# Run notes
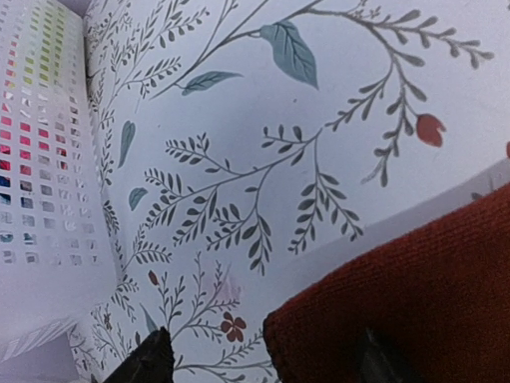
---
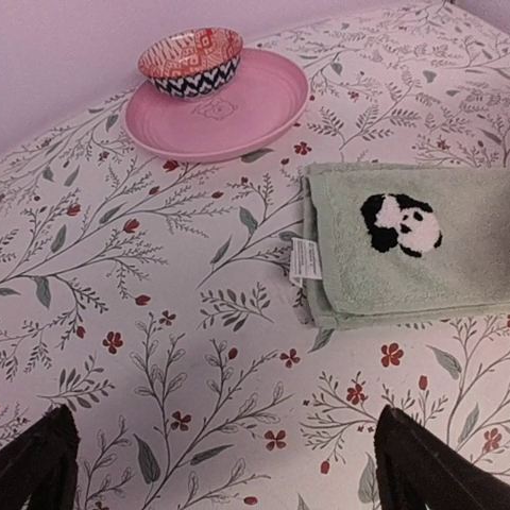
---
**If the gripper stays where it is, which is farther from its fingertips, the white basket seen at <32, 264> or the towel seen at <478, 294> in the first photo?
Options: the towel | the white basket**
the white basket

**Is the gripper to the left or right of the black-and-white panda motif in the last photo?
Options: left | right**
left

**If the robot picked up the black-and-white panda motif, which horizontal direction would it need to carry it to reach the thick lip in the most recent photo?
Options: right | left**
left

